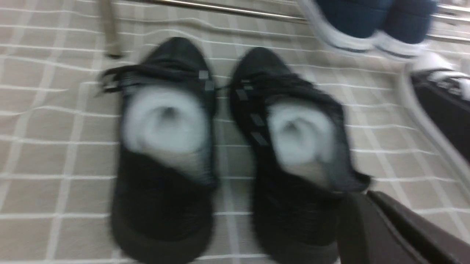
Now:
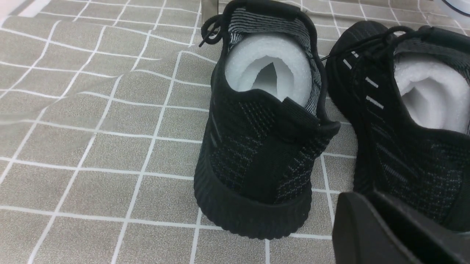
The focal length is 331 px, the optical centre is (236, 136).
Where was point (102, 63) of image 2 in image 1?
[3, 99]
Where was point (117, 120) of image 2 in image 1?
[26, 163]
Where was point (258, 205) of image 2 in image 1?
[164, 243]
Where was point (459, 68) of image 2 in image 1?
[323, 108]
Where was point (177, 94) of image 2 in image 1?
[86, 127]
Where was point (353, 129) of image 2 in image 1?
[252, 150]
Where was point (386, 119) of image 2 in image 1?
[266, 155]
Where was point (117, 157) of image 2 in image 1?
[30, 202]
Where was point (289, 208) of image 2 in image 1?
[191, 240]
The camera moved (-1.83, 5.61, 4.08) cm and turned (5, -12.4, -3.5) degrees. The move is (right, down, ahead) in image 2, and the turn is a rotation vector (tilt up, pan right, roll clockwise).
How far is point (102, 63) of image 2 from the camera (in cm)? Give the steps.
In image 1: (3, 99)
Lens distortion: small
Corrected for the turn = (3, 99) rotated by (-5, 12.4, 3.5) degrees = (100, 120)
Parallax in y = 120 - 63 = 57 px
Pixels from centre = 120 - 136 = -16 px
Depth = (focal length · move down - pixels from centre · move ahead) / parallax = (331 · 5.61 - (-16) · 4.08) / 57 = (1856.91 - (-65.28)) / 57 = 1922.19 / 57 = 33.7 cm
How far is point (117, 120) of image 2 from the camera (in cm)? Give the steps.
In image 1: (26, 163)
Lens distortion: small
Corrected for the turn = (26, 163) rotated by (-5, 12.4, 3.5) degrees = (112, 178)
Parallax in y = 178 - 120 = 58 px
Pixels from centre = 178 - 136 = 42 px
Depth = (focal length · move down - pixels from centre · move ahead) / parallax = (331 · 5.61 - 42 · 4.08) / 58 = (1856.91 - 171.36) / 58 = 1685.55 / 58 = 29.1 cm
